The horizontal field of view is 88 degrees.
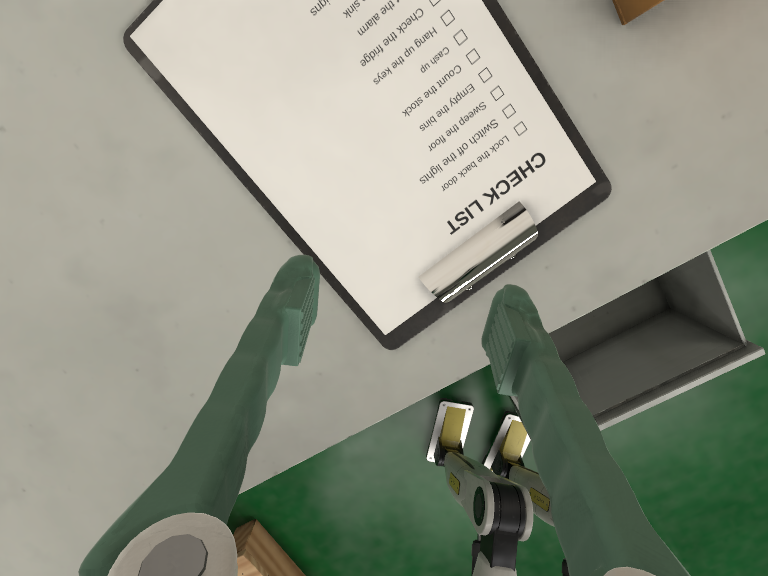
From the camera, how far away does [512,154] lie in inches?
12.04

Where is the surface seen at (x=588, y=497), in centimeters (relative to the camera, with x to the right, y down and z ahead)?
(4.5, 4.6, 8.8)

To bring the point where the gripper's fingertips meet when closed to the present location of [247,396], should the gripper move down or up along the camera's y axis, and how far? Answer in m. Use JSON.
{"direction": "down", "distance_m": 0.020}

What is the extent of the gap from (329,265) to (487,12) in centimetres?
21.8

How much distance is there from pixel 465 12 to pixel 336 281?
220 mm

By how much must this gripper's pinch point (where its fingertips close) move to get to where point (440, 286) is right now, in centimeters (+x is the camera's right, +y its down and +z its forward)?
(3.8, -0.9, 14.9)

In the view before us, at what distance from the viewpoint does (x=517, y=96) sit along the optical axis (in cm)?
29.4

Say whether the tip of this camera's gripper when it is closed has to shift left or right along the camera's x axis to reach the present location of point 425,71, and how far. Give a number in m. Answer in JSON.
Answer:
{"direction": "right", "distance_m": 0.022}

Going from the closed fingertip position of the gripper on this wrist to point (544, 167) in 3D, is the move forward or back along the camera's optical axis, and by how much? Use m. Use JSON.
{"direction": "forward", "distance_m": 0.132}

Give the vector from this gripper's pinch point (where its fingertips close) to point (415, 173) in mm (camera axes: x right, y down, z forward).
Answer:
(16, -97, 135)

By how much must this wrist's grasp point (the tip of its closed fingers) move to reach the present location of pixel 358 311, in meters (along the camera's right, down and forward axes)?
(-0.031, 0.013, 0.169)

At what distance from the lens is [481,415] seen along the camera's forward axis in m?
1.25

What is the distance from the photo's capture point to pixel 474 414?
1.25m

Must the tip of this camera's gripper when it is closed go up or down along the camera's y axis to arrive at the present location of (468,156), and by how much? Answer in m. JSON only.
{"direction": "up", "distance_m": 0.109}

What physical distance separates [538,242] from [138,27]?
340 mm

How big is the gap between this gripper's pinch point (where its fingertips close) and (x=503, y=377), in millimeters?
53

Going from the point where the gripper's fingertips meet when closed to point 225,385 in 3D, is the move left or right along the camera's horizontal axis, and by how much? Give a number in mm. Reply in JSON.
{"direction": "left", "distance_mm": 49}

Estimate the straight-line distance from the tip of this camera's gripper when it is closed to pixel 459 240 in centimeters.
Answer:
16.5

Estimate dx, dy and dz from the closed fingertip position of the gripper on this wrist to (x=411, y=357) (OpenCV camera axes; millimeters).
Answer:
(16, 55, 185)

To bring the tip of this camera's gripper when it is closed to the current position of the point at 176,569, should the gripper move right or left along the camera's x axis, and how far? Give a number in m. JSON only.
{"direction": "left", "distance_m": 0.040}
